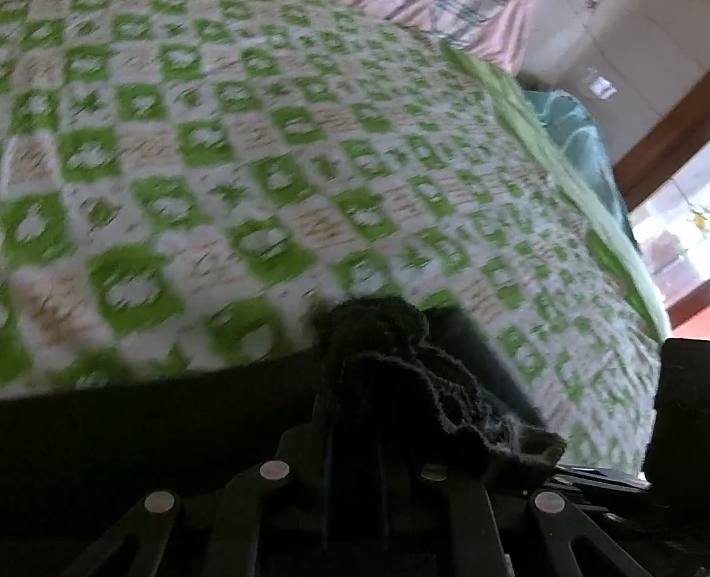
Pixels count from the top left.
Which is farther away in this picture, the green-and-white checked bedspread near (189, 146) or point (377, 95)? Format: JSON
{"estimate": "point (377, 95)"}
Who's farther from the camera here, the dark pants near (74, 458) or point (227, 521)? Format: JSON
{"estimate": "dark pants near (74, 458)"}
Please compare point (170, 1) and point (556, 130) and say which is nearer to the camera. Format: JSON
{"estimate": "point (170, 1)"}
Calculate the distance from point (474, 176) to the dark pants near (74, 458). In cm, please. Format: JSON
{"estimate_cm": 39.3}
